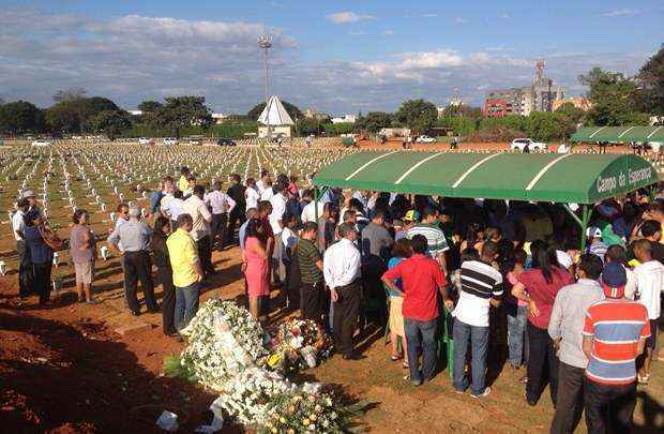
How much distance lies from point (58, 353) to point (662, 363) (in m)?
7.30

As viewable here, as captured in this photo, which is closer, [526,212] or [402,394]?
[402,394]

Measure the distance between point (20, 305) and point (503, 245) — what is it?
807cm

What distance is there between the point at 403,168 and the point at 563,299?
465cm

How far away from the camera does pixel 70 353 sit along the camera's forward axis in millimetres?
7094

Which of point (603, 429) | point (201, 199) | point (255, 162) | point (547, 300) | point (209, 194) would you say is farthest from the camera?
point (255, 162)

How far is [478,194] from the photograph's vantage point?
749 centimetres

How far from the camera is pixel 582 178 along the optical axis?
6.82m

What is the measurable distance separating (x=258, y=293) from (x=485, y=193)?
3405 mm

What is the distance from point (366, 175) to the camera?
30.1 ft

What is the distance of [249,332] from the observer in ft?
21.0

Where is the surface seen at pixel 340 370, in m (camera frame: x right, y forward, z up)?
(0.10, 6.70, -1.87)

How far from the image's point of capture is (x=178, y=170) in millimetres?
35625

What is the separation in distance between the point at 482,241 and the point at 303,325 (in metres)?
2.64

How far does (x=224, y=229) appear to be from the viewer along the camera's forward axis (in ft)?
41.6

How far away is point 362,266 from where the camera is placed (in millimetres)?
7551

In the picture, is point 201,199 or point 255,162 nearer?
point 201,199

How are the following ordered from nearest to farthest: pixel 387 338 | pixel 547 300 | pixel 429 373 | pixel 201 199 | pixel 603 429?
pixel 603 429
pixel 547 300
pixel 429 373
pixel 387 338
pixel 201 199

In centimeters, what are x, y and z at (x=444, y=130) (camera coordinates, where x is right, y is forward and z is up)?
(1618, 7844, 1242)

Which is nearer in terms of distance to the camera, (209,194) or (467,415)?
(467,415)

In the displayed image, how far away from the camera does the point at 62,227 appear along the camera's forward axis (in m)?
16.9

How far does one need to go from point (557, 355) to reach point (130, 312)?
6.60 metres

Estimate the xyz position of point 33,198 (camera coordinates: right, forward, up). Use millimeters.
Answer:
(-5353, 9828, 327)
